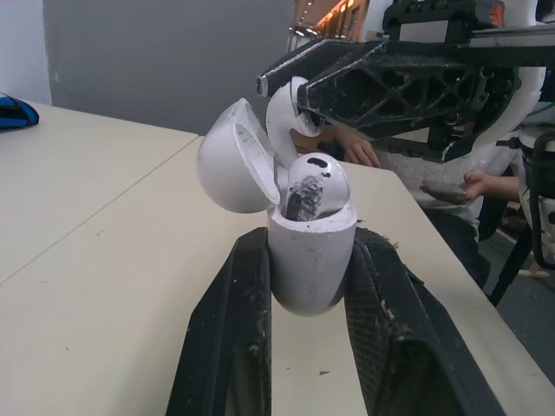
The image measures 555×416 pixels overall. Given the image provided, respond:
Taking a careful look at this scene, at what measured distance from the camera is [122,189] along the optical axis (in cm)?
39.4

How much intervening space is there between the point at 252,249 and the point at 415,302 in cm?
3.5

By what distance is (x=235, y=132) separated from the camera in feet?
0.23

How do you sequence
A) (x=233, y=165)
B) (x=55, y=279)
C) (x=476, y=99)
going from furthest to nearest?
(x=55, y=279) → (x=476, y=99) → (x=233, y=165)

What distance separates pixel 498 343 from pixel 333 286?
0.27m

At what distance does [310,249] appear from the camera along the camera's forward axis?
0.07m

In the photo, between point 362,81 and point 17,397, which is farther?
point 17,397

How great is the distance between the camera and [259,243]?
0.260ft

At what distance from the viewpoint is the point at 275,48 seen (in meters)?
0.73

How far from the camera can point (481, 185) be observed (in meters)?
0.94

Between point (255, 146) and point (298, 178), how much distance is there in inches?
0.48

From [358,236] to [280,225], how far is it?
21mm

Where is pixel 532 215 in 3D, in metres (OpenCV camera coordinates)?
(0.162, 0.005, 0.213)

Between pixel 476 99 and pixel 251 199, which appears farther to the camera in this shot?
pixel 476 99

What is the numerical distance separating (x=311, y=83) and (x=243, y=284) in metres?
0.05

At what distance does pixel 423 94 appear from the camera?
102 mm

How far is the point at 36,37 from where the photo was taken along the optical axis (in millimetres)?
690

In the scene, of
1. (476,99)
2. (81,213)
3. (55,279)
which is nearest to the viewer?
(476,99)

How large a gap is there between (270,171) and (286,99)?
0.85 inches

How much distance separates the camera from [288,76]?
0.319 feet

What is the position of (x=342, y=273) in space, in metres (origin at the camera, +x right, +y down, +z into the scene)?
(0.015, 0.015, 0.078)

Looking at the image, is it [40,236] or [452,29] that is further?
[40,236]

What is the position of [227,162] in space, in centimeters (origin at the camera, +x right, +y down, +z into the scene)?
(-1.0, -0.9, 6.9)
